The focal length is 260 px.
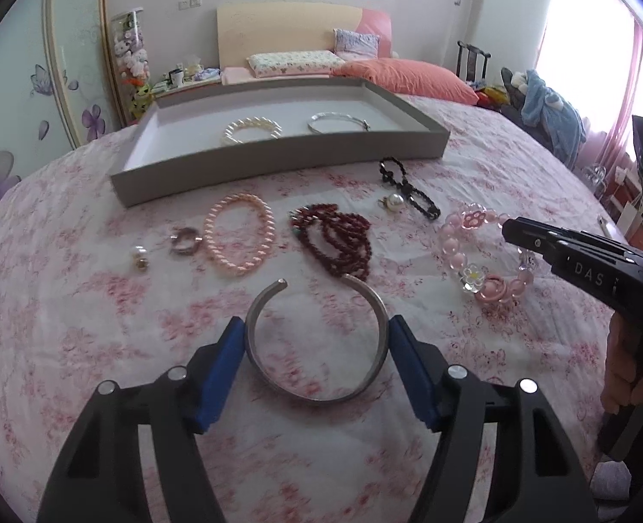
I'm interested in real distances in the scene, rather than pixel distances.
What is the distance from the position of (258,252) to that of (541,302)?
0.21 meters

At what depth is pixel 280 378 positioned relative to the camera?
116 millimetres

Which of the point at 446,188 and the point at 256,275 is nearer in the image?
the point at 256,275

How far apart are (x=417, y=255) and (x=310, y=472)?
14.3cm

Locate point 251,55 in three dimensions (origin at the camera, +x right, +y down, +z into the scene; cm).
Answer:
(-51.6, -151.8, 146.1)

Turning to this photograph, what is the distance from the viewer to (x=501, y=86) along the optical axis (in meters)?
1.48

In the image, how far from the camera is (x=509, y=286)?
156mm

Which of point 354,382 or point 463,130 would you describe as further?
point 463,130

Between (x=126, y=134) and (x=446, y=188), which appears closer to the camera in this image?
(x=446, y=188)

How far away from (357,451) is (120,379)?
12.6 centimetres

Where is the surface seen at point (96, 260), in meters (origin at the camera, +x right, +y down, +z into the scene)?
(-0.168, 0.001, 0.143)

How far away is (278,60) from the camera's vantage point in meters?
1.39

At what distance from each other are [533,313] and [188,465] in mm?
213

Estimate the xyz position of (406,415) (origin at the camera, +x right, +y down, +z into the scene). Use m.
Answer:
(0.041, 0.075, 0.107)

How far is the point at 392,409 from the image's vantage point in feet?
0.36

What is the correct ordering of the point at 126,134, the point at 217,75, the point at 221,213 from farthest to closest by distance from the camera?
the point at 217,75 > the point at 126,134 > the point at 221,213

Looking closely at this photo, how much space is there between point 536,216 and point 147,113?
0.48 m

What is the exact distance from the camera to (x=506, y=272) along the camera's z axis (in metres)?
0.17

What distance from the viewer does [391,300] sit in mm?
146

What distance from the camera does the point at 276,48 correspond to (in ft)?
5.03

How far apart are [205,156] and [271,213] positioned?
0.07 m

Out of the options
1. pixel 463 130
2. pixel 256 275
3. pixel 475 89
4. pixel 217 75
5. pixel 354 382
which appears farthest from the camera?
pixel 475 89

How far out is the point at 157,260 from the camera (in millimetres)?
150
